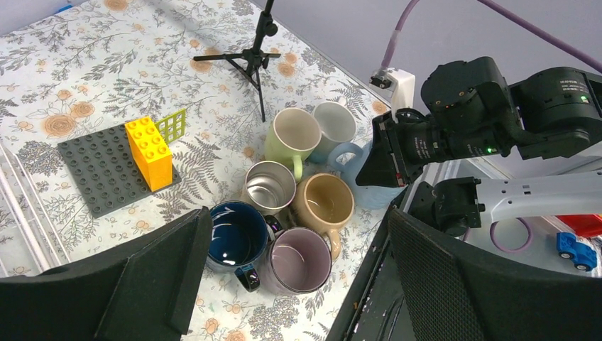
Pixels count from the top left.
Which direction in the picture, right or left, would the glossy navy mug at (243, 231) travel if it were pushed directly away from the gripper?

left

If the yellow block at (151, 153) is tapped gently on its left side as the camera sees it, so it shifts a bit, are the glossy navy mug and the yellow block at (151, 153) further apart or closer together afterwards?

closer together

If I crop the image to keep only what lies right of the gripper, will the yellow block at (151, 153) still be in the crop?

no

